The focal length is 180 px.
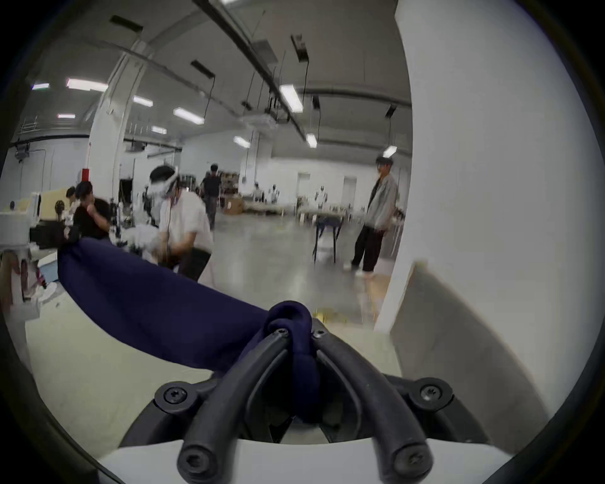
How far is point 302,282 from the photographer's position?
224.5cm

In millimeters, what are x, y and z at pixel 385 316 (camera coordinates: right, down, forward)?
(584, 518, 1105)

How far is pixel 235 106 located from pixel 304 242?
7.522 metres

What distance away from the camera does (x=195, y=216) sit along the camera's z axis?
1111mm

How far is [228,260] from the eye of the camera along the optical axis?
265.9 centimetres

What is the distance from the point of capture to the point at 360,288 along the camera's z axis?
84.49 inches

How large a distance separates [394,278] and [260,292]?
1395 mm

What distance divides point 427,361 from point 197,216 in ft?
4.775

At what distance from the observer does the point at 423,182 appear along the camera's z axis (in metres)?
0.804

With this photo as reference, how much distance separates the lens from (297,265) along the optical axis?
2.776 meters

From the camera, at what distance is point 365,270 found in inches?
96.05

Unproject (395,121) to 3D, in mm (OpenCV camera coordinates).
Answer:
(4332, -5630, 6342)

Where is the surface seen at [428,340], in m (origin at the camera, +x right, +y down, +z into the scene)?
(0.394, 0.306, 0.417)

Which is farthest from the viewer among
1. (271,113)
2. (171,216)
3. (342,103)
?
(342,103)

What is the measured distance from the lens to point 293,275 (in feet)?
7.833

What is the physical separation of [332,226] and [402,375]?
95.12 inches

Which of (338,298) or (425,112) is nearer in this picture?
(425,112)

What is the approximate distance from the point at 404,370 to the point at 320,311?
1158 mm

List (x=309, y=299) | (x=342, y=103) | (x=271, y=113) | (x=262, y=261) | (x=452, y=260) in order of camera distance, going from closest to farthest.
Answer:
(x=452, y=260), (x=309, y=299), (x=262, y=261), (x=271, y=113), (x=342, y=103)

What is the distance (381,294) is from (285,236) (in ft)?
9.601

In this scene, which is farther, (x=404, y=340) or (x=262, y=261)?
(x=262, y=261)

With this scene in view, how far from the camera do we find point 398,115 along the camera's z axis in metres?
5.828

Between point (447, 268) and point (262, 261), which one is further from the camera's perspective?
point (262, 261)
